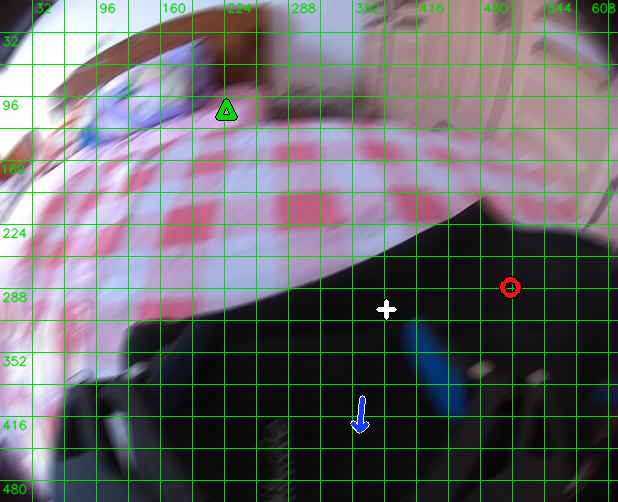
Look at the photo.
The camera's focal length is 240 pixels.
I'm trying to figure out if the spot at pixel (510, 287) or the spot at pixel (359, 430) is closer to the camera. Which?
the spot at pixel (359, 430)
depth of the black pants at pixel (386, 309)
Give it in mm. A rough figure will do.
125mm
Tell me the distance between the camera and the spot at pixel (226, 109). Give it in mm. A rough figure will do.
797mm
